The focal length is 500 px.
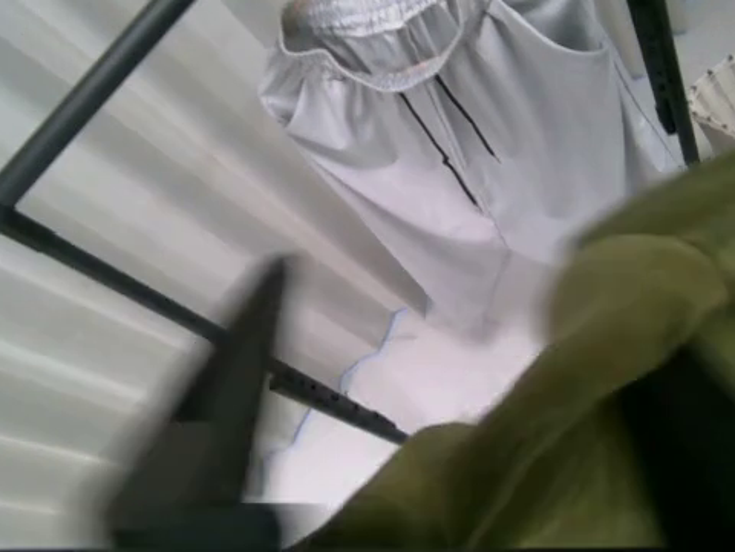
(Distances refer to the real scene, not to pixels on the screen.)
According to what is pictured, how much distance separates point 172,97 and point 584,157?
33.38 inches

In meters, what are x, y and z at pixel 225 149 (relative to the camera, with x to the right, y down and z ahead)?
(-0.322, -0.290, 1.150)

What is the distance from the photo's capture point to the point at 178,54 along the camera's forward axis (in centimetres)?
103.0

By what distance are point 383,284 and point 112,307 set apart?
739 millimetres

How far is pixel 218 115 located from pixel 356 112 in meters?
0.596

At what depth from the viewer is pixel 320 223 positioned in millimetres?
1338

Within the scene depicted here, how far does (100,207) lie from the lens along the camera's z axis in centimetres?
108.5

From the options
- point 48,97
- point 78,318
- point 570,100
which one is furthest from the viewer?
point 78,318

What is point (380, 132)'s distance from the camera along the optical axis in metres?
0.660

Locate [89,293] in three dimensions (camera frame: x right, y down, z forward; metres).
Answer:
(-0.631, 0.041, 1.151)

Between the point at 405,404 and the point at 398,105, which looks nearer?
the point at 398,105

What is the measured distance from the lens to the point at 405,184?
0.722 metres

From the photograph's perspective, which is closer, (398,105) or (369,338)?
(398,105)

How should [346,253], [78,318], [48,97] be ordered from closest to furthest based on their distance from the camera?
[48,97] < [78,318] < [346,253]

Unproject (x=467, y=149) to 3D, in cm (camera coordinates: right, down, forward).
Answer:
(12.7, -15.9, 61.7)

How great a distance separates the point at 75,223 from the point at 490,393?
1.075m

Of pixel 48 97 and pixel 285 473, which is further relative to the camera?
pixel 285 473

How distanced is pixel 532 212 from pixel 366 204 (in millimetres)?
254

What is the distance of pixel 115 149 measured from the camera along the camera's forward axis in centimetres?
104.4

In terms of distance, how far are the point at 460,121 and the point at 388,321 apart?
1.100m

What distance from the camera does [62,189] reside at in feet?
3.399

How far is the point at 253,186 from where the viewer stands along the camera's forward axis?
1219 millimetres

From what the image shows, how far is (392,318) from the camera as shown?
1638 millimetres
